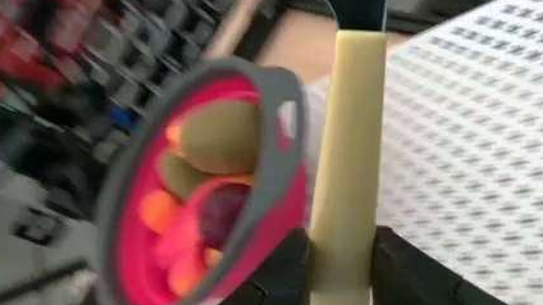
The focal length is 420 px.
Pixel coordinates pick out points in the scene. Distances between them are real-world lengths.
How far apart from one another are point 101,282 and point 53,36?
2187 millimetres

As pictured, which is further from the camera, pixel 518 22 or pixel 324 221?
pixel 518 22

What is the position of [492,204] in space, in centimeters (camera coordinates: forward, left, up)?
(21.2, -11.8, -2.8)

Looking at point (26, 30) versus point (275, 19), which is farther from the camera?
point (26, 30)

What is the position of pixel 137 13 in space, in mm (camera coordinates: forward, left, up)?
(2150, 668, 696)

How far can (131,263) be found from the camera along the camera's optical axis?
1.095 ft

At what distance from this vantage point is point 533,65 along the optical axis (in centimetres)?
22.7

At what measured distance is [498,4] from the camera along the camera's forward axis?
10.30 inches

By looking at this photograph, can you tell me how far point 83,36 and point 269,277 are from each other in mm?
2383

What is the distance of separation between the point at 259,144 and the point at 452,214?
0.127 metres

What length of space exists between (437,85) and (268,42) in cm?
44.6

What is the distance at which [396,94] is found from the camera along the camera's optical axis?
29.1cm

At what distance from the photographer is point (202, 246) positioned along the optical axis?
291mm

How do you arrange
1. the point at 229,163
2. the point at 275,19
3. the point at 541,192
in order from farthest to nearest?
the point at 275,19
the point at 229,163
the point at 541,192

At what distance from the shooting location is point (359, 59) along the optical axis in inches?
3.61

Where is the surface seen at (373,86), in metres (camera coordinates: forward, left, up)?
(0.093, -0.023, 0.015)

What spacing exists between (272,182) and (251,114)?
0.224 feet

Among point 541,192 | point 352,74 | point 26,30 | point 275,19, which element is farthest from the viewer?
point 26,30

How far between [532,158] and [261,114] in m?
0.151

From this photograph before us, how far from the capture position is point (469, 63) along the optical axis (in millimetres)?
259

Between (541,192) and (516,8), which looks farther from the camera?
(516,8)

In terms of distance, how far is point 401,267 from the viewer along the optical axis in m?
0.078

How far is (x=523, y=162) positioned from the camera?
0.209 meters
